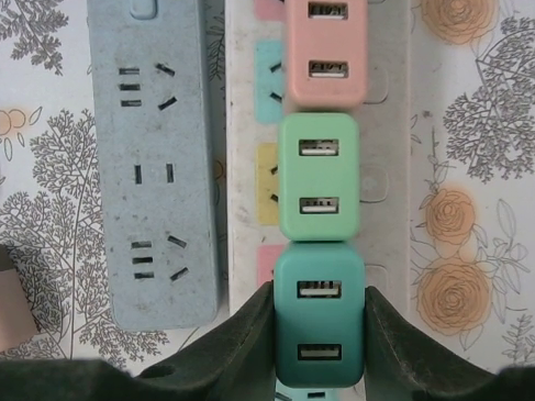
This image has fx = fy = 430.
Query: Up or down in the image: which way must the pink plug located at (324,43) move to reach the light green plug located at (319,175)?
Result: down
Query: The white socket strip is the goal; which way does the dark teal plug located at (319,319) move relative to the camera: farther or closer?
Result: farther
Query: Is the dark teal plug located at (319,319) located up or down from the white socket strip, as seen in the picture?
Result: down
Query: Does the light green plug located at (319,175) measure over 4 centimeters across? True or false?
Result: false
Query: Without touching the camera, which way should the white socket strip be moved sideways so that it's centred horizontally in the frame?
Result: left
